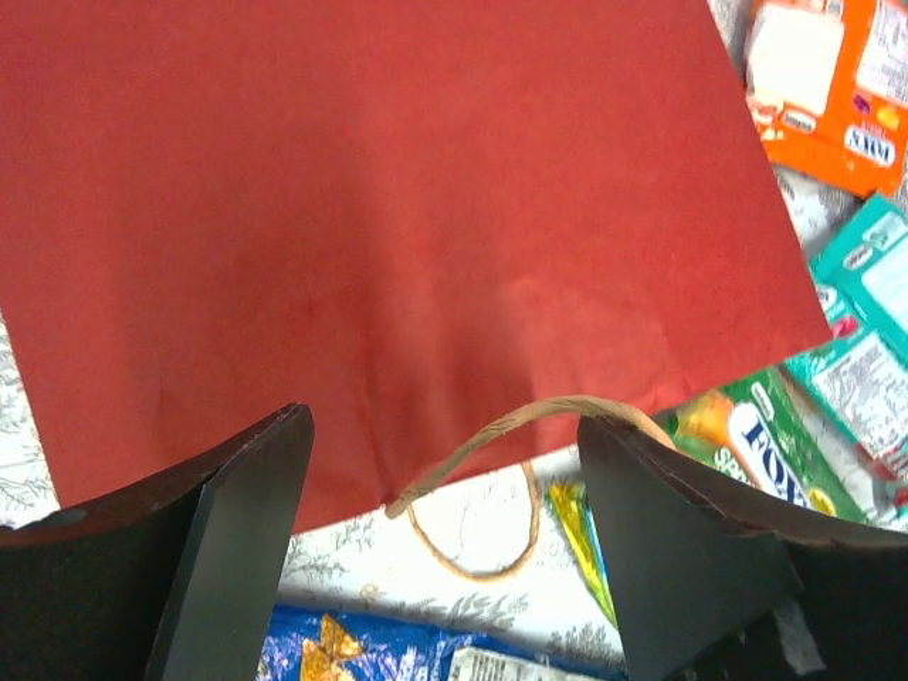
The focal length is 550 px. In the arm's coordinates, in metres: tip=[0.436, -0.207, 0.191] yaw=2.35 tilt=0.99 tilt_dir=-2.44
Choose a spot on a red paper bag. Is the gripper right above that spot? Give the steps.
Red paper bag: at (407, 219)
Where the gripper would land: (428, 415)
Error right in the image ≈ -0.009 m
Error up in the image ≈ 0.075 m
Image right, in the arm's axes = (cos(yaw), sin(yaw)) = (cos(2.35), sin(2.35)) = (-0.703, 0.711)
Image up, in the arm's axes = (-sin(yaw), cos(yaw)) = (-0.711, -0.703)
Move = error right × image right + error up × image up = -0.009 × (-0.703, 0.711) + 0.075 × (-0.711, -0.703) = (-0.047, -0.059) m
Goal = tip + move = (0.436, -0.207) + (-0.047, -0.059) = (0.389, -0.266) m
Distance to move = √((-0.047)² + (-0.059)²) = 0.075 m
Lined up (within 0.02 m)? 0.075 ≥ 0.02, so no
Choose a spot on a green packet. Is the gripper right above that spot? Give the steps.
Green packet: at (742, 429)
Where the gripper would land: (428, 415)
Error right in the image ≈ 0.189 m
Error up in the image ≈ -0.008 m
Image right, in the arm's axes = (cos(yaw), sin(yaw)) = (cos(2.35), sin(2.35)) = (-0.703, 0.711)
Image up, in the arm's axes = (-sin(yaw), cos(yaw)) = (-0.711, -0.703)
Move = error right × image right + error up × image up = 0.189 × (-0.703, 0.711) + (-0.008) × (-0.711, -0.703) = (-0.127, 0.140) m
Goal = tip + move = (0.436, -0.207) + (-0.127, 0.140) = (0.309, -0.067) m
Distance to move = √((-0.127)² + 0.140²) = 0.189 m
Lined up (within 0.02 m)? 0.189 ≥ 0.02, so no
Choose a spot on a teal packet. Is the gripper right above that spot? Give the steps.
Teal packet: at (856, 375)
Where the gripper would land: (428, 415)
Error right in the image ≈ 0.269 m
Error up in the image ≈ 0.024 m
Image right, in the arm's axes = (cos(yaw), sin(yaw)) = (cos(2.35), sin(2.35)) = (-0.703, 0.711)
Image up, in the arm's axes = (-sin(yaw), cos(yaw)) = (-0.711, -0.703)
Move = error right × image right + error up × image up = 0.269 × (-0.703, 0.711) + 0.024 × (-0.711, -0.703) = (-0.206, 0.174) m
Goal = tip + move = (0.436, -0.207) + (-0.206, 0.174) = (0.230, -0.033) m
Distance to move = √((-0.206)² + 0.174²) = 0.270 m
Lined up (within 0.02 m)? 0.270 ≥ 0.02, so no
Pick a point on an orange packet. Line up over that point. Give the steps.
Orange packet: at (827, 60)
Where the gripper would land: (428, 415)
Error right in the image ≈ 0.260 m
Error up in the image ≈ 0.224 m
Image right, in the arm's axes = (cos(yaw), sin(yaw)) = (cos(2.35), sin(2.35)) = (-0.703, 0.711)
Image up, in the arm's axes = (-sin(yaw), cos(yaw)) = (-0.711, -0.703)
Move = error right × image right + error up × image up = 0.260 × (-0.703, 0.711) + 0.224 × (-0.711, -0.703) = (-0.342, 0.027) m
Goal = tip + move = (0.436, -0.207) + (-0.342, 0.027) = (0.094, -0.180) m
Distance to move = √((-0.342)² + 0.027²) = 0.343 m
Already lined up (within 0.02 m)? 0.343 ≥ 0.02, so no
